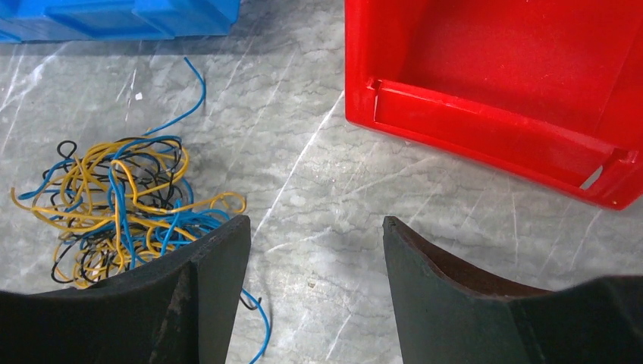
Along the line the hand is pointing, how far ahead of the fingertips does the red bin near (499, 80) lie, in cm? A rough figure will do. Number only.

7

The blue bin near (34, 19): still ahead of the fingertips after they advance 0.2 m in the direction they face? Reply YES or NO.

NO

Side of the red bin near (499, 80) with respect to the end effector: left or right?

right

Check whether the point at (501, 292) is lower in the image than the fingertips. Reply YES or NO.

YES

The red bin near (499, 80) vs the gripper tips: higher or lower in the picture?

higher

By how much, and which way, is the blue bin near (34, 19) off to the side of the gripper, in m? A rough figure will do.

0.18 left

